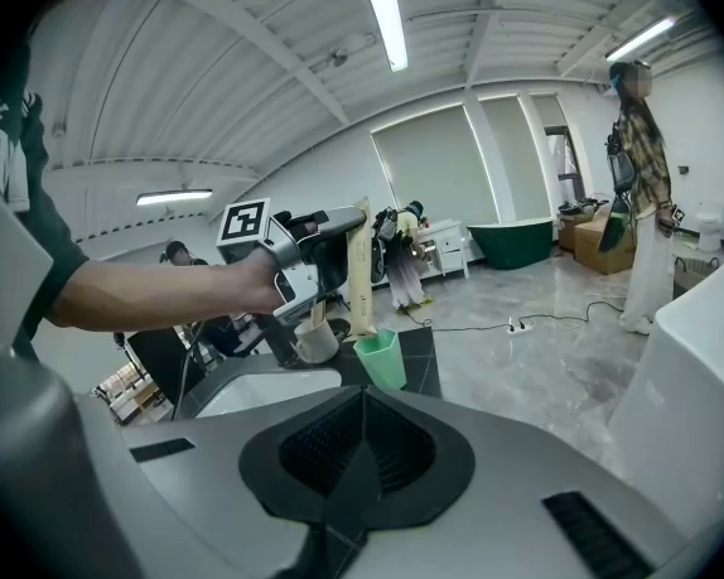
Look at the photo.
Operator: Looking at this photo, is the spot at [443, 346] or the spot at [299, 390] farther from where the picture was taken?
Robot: The spot at [443, 346].
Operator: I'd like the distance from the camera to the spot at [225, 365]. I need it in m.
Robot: 0.65 m.
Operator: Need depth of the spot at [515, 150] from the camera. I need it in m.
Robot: 2.10 m.
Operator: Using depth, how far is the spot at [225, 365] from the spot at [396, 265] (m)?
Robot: 1.66 m.
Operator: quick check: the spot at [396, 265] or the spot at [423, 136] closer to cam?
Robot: The spot at [396, 265].
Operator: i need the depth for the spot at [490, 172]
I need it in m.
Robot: 2.35 m.
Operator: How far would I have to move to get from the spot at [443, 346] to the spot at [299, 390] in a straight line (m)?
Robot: 1.33 m.
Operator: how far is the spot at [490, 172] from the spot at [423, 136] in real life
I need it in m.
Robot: 1.18 m.
